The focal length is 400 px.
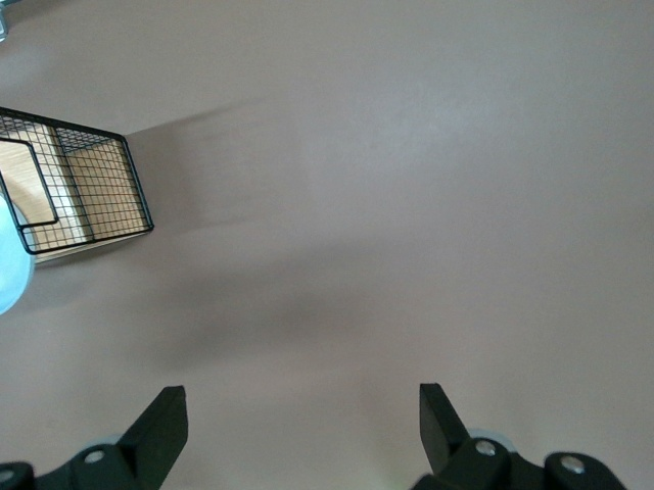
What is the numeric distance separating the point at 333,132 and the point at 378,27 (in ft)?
0.526

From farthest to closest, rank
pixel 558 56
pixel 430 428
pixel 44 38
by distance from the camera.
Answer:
pixel 44 38
pixel 558 56
pixel 430 428

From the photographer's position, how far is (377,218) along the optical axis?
61.0cm

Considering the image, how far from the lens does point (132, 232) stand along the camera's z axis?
0.603 metres

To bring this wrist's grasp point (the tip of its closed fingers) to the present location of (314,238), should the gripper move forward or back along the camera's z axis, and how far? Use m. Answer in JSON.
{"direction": "forward", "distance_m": 0.462}

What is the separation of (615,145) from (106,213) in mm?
730

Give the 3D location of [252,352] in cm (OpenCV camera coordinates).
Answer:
(-13.0, 18.0, 66.9)

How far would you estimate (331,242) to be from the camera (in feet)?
2.047

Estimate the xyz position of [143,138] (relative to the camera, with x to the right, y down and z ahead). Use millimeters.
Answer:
(-296, -173, 626)

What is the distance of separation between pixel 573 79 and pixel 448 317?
39.0cm

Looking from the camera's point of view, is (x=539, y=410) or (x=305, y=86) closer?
(x=305, y=86)

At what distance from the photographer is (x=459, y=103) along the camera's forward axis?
0.571 meters

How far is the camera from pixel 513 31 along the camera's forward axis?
548 mm

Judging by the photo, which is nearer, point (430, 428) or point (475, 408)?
point (430, 428)

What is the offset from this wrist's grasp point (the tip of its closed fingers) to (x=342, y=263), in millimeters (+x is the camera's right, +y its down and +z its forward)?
(32, -32, 464)

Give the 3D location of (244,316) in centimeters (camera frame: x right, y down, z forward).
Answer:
(-14.1, 11.7, 66.0)

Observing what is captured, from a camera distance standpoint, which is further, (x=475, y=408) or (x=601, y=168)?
(x=475, y=408)

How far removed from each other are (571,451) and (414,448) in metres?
0.254

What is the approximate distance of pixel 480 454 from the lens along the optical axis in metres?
0.100

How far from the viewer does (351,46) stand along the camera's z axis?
1.879 feet

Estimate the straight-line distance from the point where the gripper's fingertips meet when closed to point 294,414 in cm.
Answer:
56.9

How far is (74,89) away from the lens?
2.049ft

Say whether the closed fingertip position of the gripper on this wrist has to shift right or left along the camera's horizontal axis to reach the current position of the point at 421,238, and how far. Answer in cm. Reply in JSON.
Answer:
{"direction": "right", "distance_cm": 15.2}

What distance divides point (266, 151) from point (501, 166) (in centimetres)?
35.3

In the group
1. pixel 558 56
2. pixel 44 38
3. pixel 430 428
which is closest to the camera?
pixel 430 428

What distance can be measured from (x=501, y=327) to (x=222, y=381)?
473 millimetres

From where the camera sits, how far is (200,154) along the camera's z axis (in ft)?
2.040
